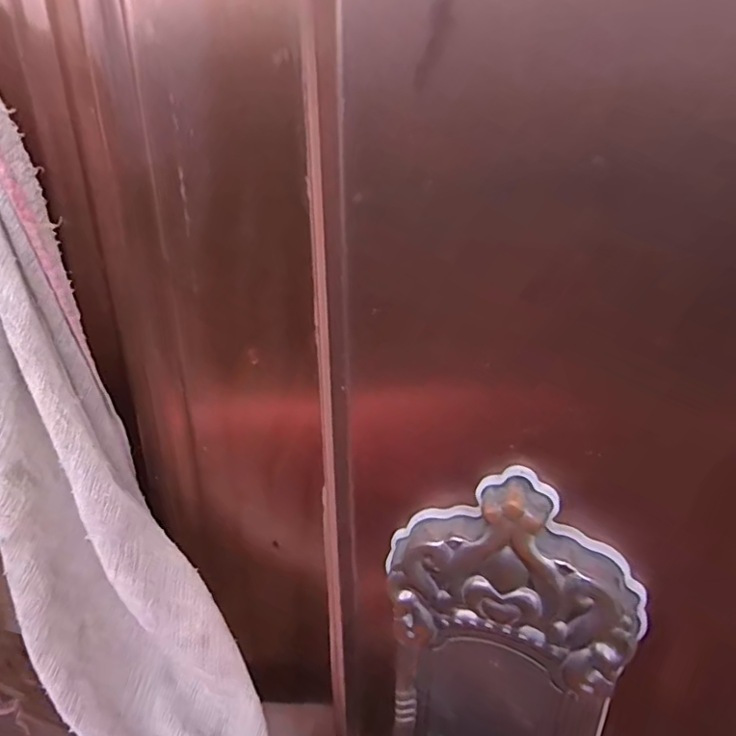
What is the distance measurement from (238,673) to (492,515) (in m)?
0.12

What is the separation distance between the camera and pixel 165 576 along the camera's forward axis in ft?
0.69

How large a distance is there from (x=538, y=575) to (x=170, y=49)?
304 mm

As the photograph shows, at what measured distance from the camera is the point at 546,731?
6.95 inches

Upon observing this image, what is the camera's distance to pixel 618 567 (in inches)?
6.36

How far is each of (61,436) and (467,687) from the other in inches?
6.67

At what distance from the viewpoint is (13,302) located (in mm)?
189

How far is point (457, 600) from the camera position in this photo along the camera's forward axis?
171 mm

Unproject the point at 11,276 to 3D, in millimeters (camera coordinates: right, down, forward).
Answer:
(-127, -32, 189)

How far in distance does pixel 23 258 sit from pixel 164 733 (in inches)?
7.38

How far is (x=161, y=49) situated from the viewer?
0.977 ft

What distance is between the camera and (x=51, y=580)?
0.20 metres

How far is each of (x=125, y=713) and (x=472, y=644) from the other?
136 mm

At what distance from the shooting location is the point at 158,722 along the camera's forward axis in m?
0.20

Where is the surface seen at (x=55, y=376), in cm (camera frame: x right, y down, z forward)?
(-11.5, 0.4, 19.4)

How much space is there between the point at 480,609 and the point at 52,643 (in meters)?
0.15

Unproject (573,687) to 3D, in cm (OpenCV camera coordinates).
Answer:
(6.0, 9.7, 16.7)

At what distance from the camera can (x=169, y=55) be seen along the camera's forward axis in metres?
0.30
